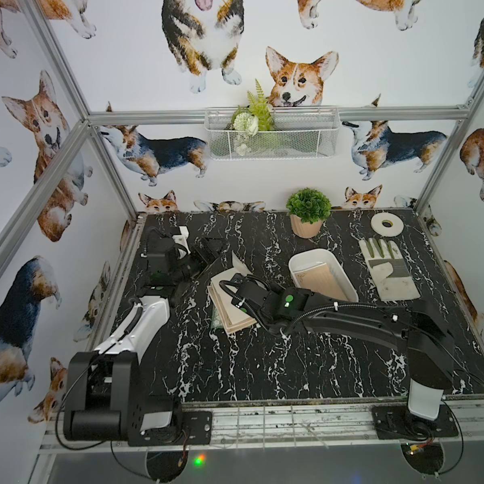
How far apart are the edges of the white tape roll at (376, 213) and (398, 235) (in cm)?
11.7
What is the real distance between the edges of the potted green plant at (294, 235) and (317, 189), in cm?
18.8
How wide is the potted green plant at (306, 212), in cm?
15.1
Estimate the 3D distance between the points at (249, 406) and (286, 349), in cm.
17.9
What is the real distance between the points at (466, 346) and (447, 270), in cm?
31.3
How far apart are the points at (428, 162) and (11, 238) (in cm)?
126.1
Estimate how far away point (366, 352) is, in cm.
88.1
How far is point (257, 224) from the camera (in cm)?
120.5
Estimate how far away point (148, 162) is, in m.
1.087
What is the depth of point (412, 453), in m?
0.774
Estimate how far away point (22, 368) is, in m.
0.680
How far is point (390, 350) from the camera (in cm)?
49.0
